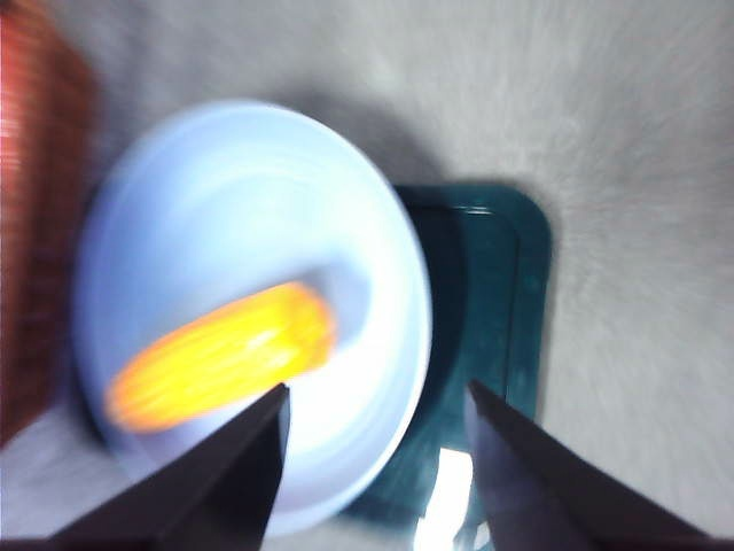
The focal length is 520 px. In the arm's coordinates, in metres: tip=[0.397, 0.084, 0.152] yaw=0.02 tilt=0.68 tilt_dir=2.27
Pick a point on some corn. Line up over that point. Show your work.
Corn: pixel (225, 354)
Where the gripper would land: (497, 376)
Error right in the picture ~ -0.108 m
Error up in the picture ~ 0.008 m
Picture right, in the arm's axes = (cos(yaw), sin(yaw)) = (cos(0.02), sin(0.02)) = (1.000, 0.020)
Picture up, in the arm's axes = (-sin(yaw), cos(yaw)) = (-0.020, 1.000)
Move = error right * picture right + error up * picture up = -0.108 * (1.000, 0.020) + 0.008 * (-0.020, 1.000) = (-0.108, 0.006) m
Target = tip + move = (0.397, 0.084) + (-0.108, 0.006) = (0.289, 0.090) m
Distance to move = sqrt((-0.108)**2 + 0.006**2) = 0.108 m
Lined up before moving (within 0.02 m)? 0.108 >= 0.02, so no
